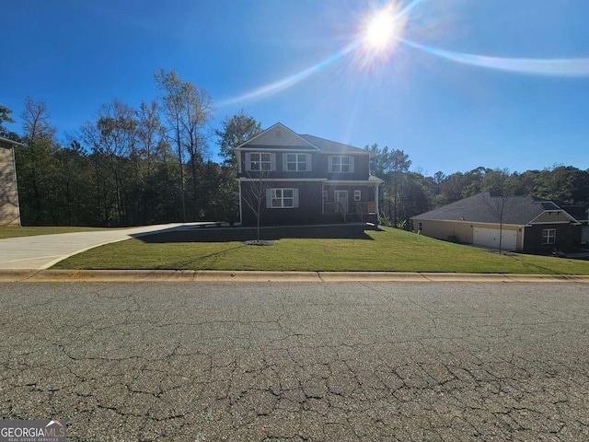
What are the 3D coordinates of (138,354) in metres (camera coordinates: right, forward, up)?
(-1.64, 2.94, -1.41)

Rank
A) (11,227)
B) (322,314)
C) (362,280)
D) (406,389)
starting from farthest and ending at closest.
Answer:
(11,227)
(362,280)
(322,314)
(406,389)

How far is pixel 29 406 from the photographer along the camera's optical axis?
7.04 ft

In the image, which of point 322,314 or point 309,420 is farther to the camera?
point 322,314

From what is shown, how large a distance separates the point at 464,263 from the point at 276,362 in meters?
8.10

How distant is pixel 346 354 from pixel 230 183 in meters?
33.6

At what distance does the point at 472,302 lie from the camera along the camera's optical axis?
514cm

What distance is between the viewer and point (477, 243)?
28.5m

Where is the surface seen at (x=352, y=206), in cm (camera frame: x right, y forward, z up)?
(460, 2203, 112)

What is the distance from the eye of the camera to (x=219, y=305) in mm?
4488

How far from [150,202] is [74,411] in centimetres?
3579

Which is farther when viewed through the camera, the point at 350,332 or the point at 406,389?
the point at 350,332

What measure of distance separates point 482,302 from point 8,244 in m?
13.9

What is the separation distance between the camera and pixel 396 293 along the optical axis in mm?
5527

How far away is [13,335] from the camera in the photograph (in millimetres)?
3254

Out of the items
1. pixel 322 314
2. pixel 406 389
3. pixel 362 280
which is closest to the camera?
pixel 406 389

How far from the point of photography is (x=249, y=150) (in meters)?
20.0

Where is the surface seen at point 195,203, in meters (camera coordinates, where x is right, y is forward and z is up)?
(-11.51, 32.53, 2.09)

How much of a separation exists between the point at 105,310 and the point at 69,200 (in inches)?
1481

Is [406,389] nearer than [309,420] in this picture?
No

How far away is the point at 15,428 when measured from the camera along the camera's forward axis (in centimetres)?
200

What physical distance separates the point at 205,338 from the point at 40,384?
1471mm

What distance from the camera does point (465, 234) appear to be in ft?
98.2
